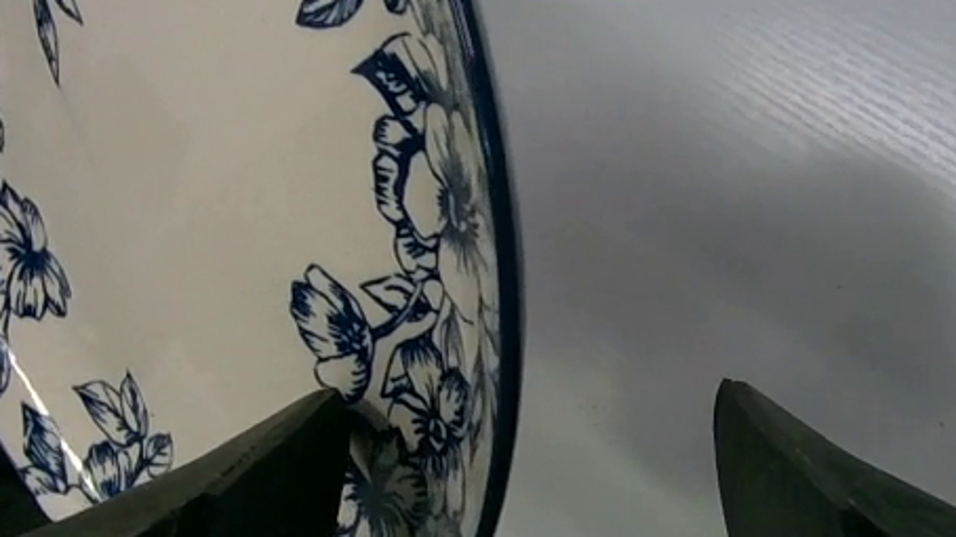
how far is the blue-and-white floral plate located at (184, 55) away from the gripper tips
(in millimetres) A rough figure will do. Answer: 86 mm
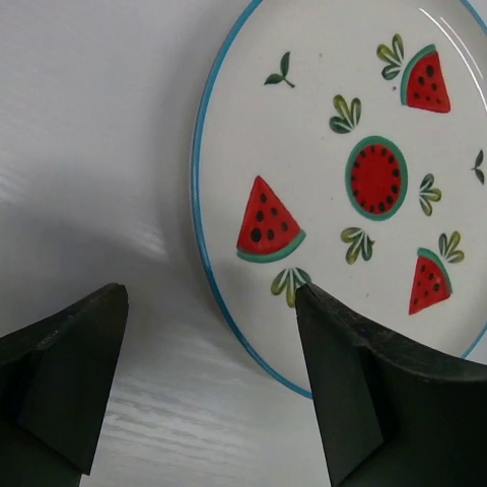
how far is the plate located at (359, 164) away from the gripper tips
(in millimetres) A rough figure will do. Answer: 99 mm
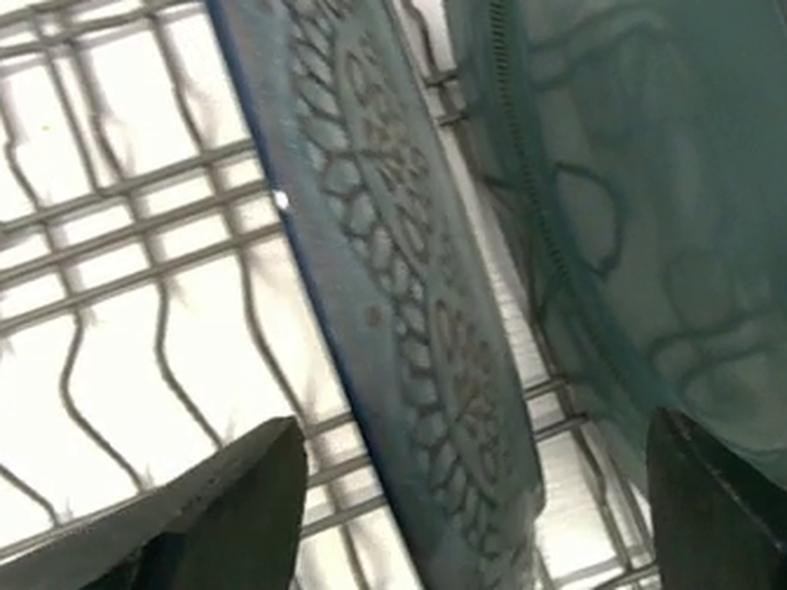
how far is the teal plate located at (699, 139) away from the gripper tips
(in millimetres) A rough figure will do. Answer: 85 mm
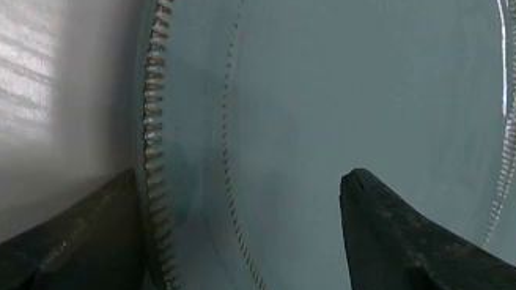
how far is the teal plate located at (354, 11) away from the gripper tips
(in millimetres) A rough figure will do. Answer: 70 mm
